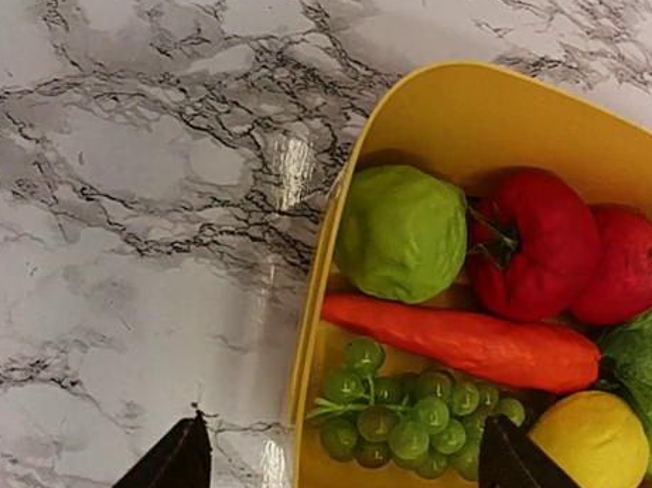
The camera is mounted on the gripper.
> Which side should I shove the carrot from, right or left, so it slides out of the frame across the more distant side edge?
right
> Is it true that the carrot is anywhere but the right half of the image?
no
